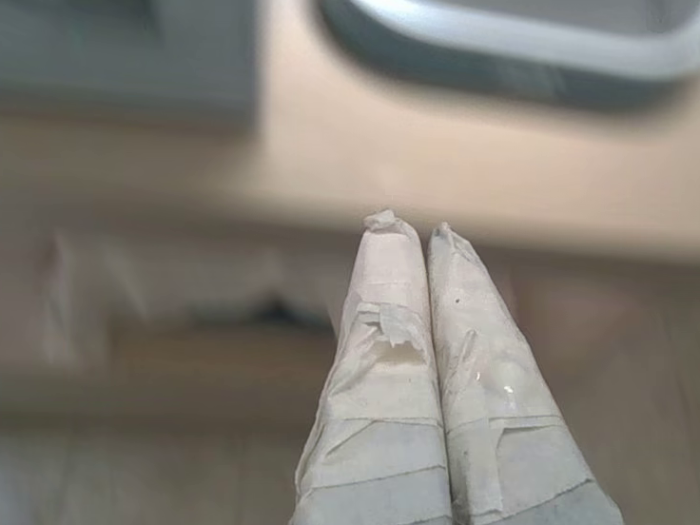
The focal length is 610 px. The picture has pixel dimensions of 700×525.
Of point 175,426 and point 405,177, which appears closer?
point 405,177

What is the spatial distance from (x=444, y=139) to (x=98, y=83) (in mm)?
250

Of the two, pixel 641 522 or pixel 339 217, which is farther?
pixel 641 522

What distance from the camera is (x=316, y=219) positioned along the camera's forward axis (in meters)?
0.45

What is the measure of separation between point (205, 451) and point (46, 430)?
0.993 feet

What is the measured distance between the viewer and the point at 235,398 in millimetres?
969

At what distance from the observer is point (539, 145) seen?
1.615ft

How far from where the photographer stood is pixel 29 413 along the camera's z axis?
1076 mm

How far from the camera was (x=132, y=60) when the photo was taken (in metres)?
0.41

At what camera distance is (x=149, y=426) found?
1.15m

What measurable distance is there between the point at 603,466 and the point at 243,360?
0.89 metres

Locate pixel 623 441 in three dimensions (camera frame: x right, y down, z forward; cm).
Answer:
(61.4, 40.2, 135.4)

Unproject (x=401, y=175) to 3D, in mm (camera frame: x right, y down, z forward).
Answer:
(39, -64, 462)

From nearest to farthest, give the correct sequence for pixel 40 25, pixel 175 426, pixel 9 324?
pixel 40 25 → pixel 9 324 → pixel 175 426

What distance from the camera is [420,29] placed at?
465 mm

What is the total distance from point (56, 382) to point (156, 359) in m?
0.16

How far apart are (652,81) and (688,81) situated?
0.07 m

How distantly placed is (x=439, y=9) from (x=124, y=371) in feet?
2.14

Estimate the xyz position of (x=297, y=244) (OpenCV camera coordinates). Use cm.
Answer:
(-4.0, -1.3, 48.6)

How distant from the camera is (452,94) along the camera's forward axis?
50.5cm

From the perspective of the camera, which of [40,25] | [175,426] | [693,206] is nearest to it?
[40,25]

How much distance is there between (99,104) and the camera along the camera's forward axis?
1.485 ft
